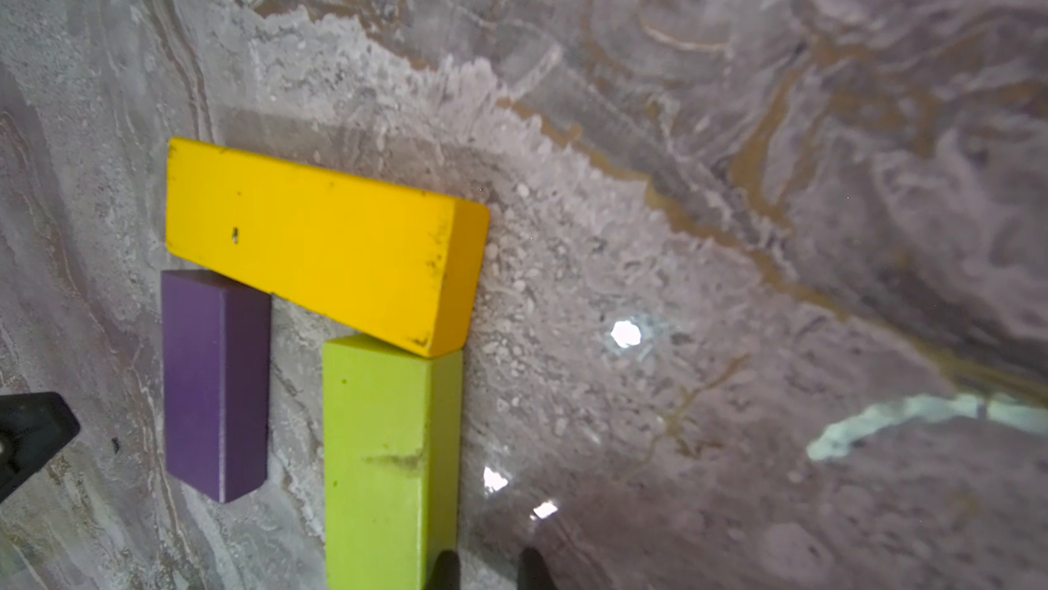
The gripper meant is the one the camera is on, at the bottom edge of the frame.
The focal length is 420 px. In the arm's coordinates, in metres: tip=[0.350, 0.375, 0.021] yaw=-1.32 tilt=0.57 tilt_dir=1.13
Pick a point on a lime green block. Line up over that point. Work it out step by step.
Lime green block: at (393, 393)
Spot straight below the gripper: (498, 559)
Error right in the image ≈ -0.018 m
Error up in the image ≈ 0.040 m
Image right, in the arm's axes = (cos(yaw), sin(yaw)) = (cos(-1.32), sin(-1.32)) = (0.248, -0.969)
Image up, in the arm's axes = (-sin(yaw), cos(yaw)) = (0.969, 0.248)
Move = error right × image right + error up × image up = -0.018 × (0.248, -0.969) + 0.040 × (0.969, 0.248) = (0.034, 0.027) m
Goal = tip + move = (0.350, 0.375) + (0.034, 0.027) = (0.384, 0.402) m
Length of the move = √(0.034² + 0.027²) = 0.043 m
Lined up before moving (within 0.02 m)? 0.043 ≥ 0.02, so no
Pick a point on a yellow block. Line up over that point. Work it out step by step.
Yellow block: at (368, 250)
Spot straight below the gripper: (498, 559)
Error right in the image ≈ -0.022 m
Error up in the image ≈ 0.067 m
Image right, in the arm's axes = (cos(yaw), sin(yaw)) = (cos(-1.32), sin(-1.32)) = (0.248, -0.969)
Image up, in the arm's axes = (-sin(yaw), cos(yaw)) = (0.969, 0.248)
Move = error right × image right + error up × image up = -0.022 × (0.248, -0.969) + 0.067 × (0.969, 0.248) = (0.059, 0.038) m
Goal = tip + move = (0.350, 0.375) + (0.059, 0.038) = (0.409, 0.413) m
Length of the move = √(0.059² + 0.038²) = 0.070 m
Lined up before moving (within 0.02 m)? 0.070 ≥ 0.02, so no
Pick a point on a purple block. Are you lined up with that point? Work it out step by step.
Purple block: at (214, 312)
Spot straight below the gripper: (498, 559)
Error right in the image ≈ -0.076 m
Error up in the image ≈ 0.053 m
Image right, in the arm's axes = (cos(yaw), sin(yaw)) = (cos(-1.32), sin(-1.32)) = (0.248, -0.969)
Image up, in the arm's axes = (-sin(yaw), cos(yaw)) = (0.969, 0.248)
Move = error right × image right + error up × image up = -0.076 × (0.248, -0.969) + 0.053 × (0.969, 0.248) = (0.033, 0.087) m
Goal = tip + move = (0.350, 0.375) + (0.033, 0.087) = (0.383, 0.462) m
Length of the move = √(0.033² + 0.087²) = 0.093 m
Lined up (within 0.02 m)? 0.093 ≥ 0.02, so no
